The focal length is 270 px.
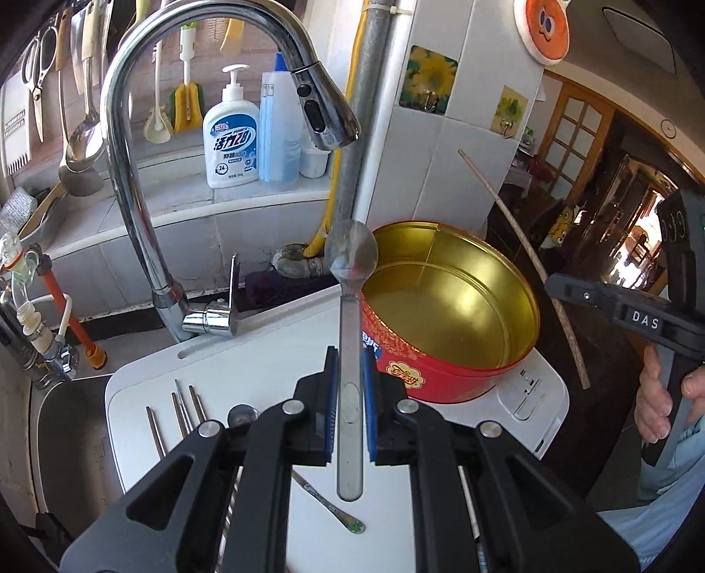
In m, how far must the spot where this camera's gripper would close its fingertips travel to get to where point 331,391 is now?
0.04

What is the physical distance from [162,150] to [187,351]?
0.35 meters

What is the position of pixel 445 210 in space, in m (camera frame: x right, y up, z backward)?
(0.166, 0.137, -0.434)

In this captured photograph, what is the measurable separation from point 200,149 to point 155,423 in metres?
0.43

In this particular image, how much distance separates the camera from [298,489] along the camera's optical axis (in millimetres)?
207

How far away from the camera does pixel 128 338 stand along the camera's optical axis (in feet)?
1.06

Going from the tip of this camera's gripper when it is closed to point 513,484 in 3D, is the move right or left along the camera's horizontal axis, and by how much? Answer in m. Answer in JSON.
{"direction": "right", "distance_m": 0.040}

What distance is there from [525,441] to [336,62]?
0.62 metres

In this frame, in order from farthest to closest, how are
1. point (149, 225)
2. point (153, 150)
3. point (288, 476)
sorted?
point (153, 150) > point (149, 225) > point (288, 476)

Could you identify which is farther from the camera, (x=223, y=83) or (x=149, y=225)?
(x=223, y=83)

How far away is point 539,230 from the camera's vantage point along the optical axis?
1.48 meters

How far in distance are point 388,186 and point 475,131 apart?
17.0 centimetres

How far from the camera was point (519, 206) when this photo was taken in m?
2.31

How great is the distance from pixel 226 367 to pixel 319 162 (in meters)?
0.33

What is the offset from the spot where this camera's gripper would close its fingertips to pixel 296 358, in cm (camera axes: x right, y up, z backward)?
(-6.4, -4.9, -18.5)

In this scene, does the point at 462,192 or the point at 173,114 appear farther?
the point at 462,192

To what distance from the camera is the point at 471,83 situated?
26.3 cm

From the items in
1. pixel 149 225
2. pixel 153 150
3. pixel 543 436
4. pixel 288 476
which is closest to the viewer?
pixel 288 476

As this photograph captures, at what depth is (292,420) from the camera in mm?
73

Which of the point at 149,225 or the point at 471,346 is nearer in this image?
the point at 149,225

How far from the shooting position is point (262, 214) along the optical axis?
0.38 meters

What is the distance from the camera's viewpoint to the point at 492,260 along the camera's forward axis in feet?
1.32

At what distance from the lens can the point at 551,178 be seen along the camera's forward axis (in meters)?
2.38

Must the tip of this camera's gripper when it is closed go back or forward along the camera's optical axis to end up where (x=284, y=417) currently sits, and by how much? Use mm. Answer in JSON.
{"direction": "back", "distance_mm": 57}

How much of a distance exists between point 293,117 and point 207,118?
5.00 inches

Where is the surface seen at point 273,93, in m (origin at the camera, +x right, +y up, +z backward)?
(-0.097, 0.249, -0.269)

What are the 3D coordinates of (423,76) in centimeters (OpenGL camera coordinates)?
(8.9, 25.6, -24.1)
